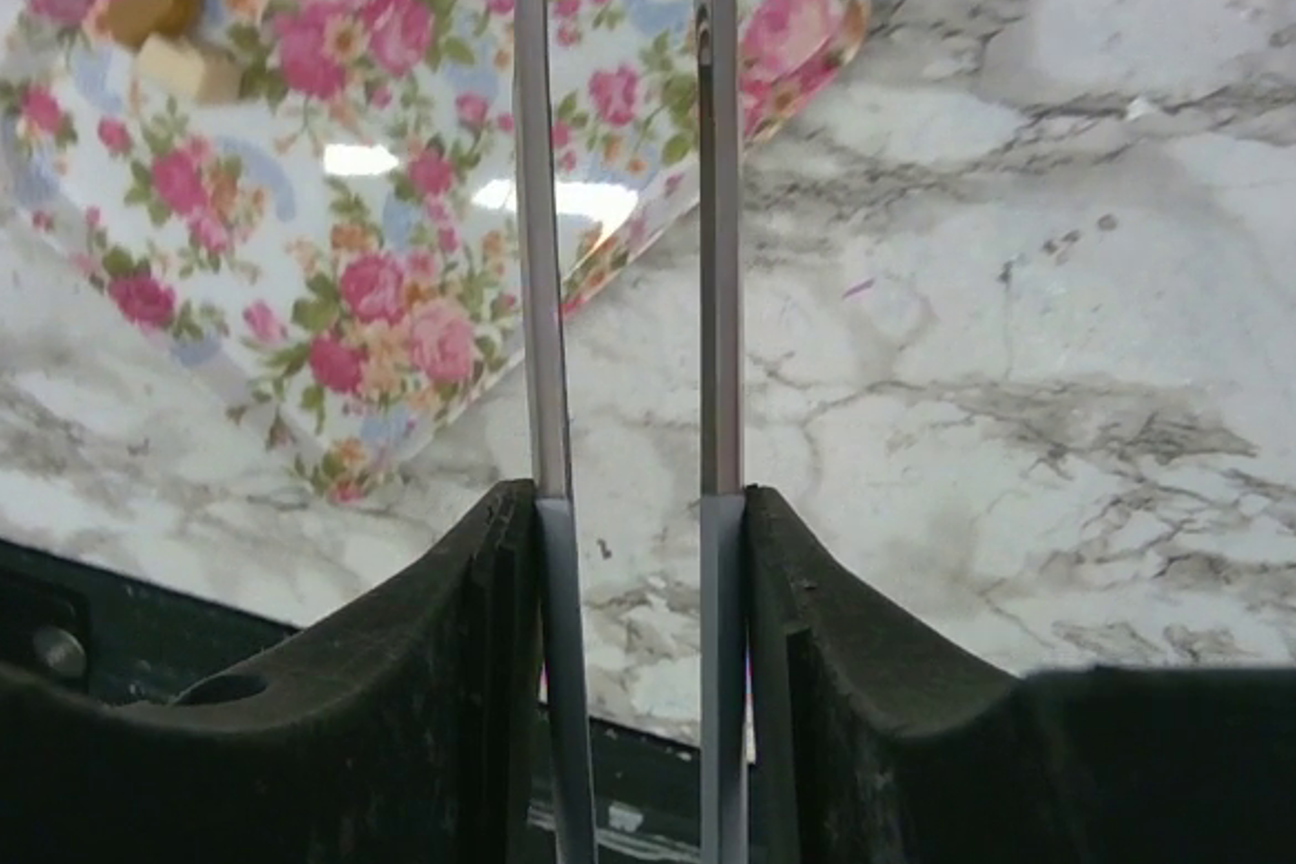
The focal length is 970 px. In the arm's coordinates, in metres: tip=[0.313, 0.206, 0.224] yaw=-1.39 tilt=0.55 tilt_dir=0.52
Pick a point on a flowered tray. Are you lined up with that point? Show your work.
Flowered tray: at (284, 224)
Where the gripper would land: (783, 230)
Gap right in the picture ≈ -0.194 m
Gap up in the picture ≈ -0.003 m
Picture right, in the arm's axes = (cos(yaw), sin(yaw)) = (cos(-1.39), sin(-1.39)) = (0.180, -0.984)
Picture up, in the arm's axes = (-sin(yaw), cos(yaw)) = (0.984, 0.180)
Move = gap right × picture right + gap up × picture up = -0.194 × (0.180, -0.984) + (-0.003) × (0.984, 0.180) = (-0.038, 0.190) m
Goal = tip + move = (0.313, 0.206) + (-0.038, 0.190) = (0.275, 0.396) m
Distance to move = √((-0.038)² + 0.190²) = 0.194 m
Lined up (within 0.02 m)? 0.194 ≥ 0.02, so no
